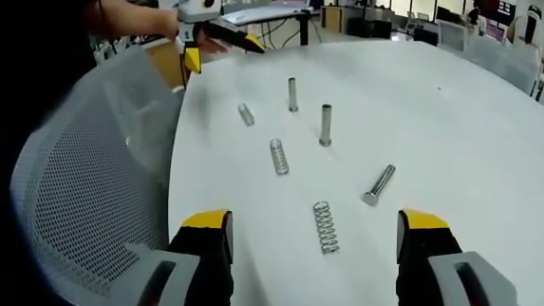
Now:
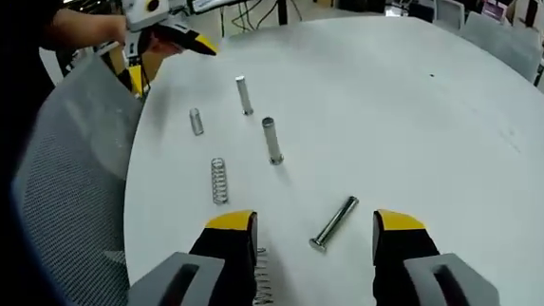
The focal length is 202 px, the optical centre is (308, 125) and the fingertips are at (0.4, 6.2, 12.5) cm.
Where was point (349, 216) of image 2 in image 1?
[390, 179]
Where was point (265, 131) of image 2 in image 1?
[323, 114]
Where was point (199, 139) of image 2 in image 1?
[251, 128]
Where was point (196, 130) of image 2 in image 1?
[247, 121]
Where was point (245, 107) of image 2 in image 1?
[291, 105]
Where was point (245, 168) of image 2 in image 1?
[298, 149]
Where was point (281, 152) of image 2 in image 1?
[329, 136]
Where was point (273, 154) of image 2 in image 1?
[325, 137]
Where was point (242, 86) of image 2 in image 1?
[292, 84]
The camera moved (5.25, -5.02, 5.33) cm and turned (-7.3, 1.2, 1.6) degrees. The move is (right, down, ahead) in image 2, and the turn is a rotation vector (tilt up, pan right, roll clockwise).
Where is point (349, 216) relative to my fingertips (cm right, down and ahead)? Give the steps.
Match in image 1: (390, 179)
Lens distortion: small
Corrected for the turn = (390, 179) rotated by (7.3, -1.2, -1.6) degrees = (384, 150)
Parallax in y = 150 - 216 = -66 px
Pixels from centre = 150 - 125 = 25 px
Depth = (focal length * move down - pixels from centre * move ahead) / parallax = (202 * (-5.02) - 25 * 5.33) / (-66) = (-1014.04 - 133.25) / (-66) = -1147.29 / (-66) = 17.4 cm
Right of the camera ~ 3.8 cm
Down from the camera ~ 8.4 cm
From the fingertips = (right, down, depth) - fingertips = (3.8, 8.4, 17.4) - (0.4, 6.2, 12.5) = (3.4, 2.2, 4.9) cm
Between the fingers? no
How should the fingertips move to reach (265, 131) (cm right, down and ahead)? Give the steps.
Match in image 1: (323, 114)
Lens distortion: small
Corrected for the turn = (323, 114) rotated by (7.3, -1.2, -1.6) degrees = (318, 88)
Parallax in x = 318 - 265 = 53 px
Pixels from centre = 318 - 308 = 10 px
Depth = (focal length * move right - pixels from centre * move ahead) / parallax = (202 * 5.25 - 10 * 5.33) / 53 = (1060.5 - 53.3) / 53 = 1007.2 / 53 = 19.0 cm
Right of the camera = (x - centre x) * depth / focal length = (265 - 308) * 19.0 / 202 = -4.0 cm
Down from the camera = (y - centre y) * depth / focal length = (131 - 125) * 19.0 / 202 = 0.6 cm
From the fingertips = (right, down, depth) - fingertips = (-4.0, 0.6, 19.0) - (0.4, 6.2, 12.5) = (-4.4, -5.6, 6.5) cm
Between the fingers? no
